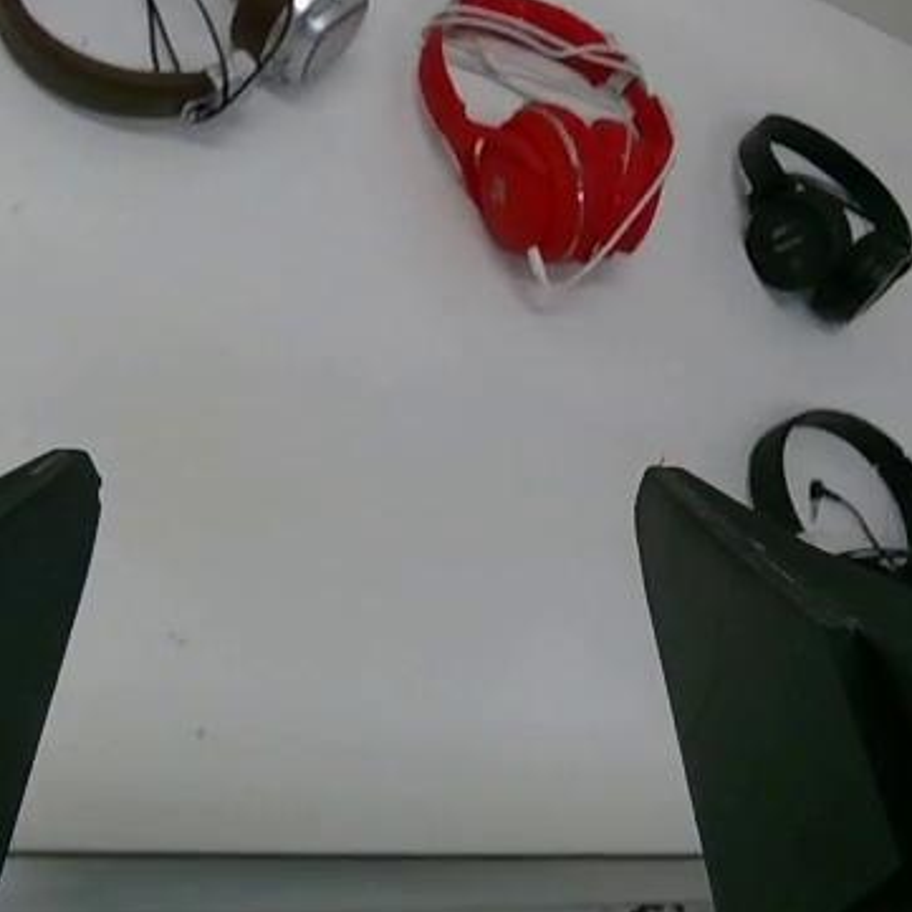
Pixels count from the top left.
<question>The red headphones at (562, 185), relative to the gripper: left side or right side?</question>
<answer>It's right for the red headphones at (562, 185).</answer>
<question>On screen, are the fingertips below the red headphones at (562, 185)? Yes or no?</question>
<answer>Yes.</answer>
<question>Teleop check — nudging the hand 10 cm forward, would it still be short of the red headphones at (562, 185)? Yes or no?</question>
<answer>yes</answer>
